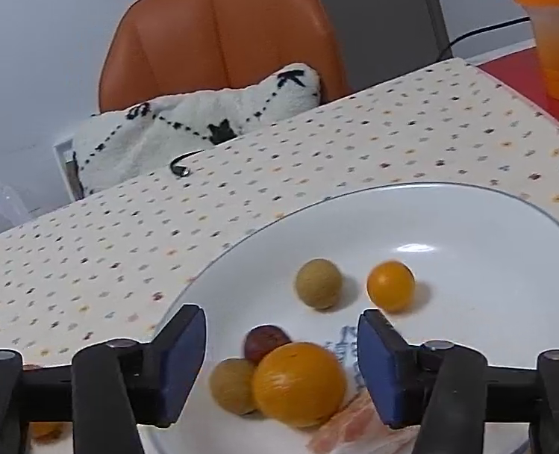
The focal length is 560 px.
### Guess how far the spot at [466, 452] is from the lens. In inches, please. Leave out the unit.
2.5

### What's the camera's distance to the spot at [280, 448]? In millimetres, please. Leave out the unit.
235

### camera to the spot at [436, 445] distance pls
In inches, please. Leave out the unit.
2.6

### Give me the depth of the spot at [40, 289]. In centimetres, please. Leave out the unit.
45.7

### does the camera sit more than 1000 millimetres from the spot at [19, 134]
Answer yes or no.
Yes

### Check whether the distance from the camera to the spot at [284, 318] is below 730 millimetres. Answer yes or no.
Yes

